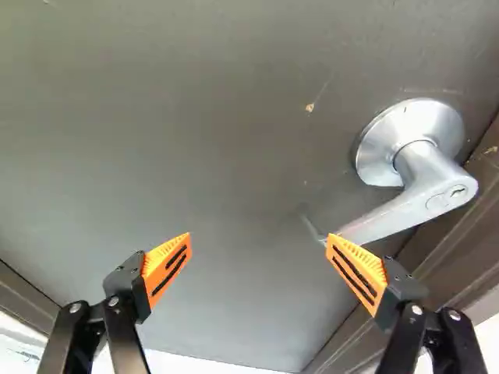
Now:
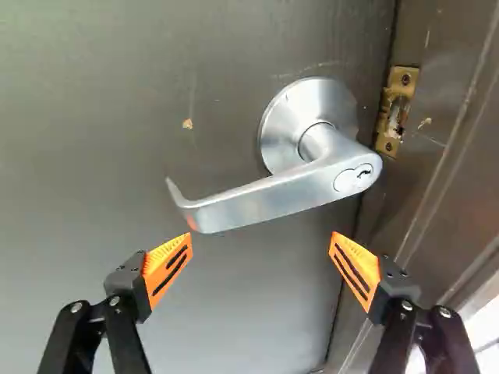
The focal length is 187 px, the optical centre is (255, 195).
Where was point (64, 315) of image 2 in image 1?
on the gripper
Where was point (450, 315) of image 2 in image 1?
on the gripper
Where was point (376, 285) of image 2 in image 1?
moved
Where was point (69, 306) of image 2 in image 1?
on the gripper
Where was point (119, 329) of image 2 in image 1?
on the gripper
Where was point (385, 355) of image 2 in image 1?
on the gripper
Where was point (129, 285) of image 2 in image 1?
on the gripper
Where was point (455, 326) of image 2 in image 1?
on the gripper
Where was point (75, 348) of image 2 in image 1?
on the gripper
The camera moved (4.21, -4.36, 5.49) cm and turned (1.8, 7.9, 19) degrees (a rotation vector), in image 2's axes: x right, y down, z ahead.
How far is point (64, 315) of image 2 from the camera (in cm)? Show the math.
Match in image 1: it moves with the camera, so can't triangulate
Estimated depth ≈ 9.4 cm
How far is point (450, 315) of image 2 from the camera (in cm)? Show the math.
Match in image 1: it moves with the camera, so can't triangulate
Estimated depth ≈ 9.5 cm
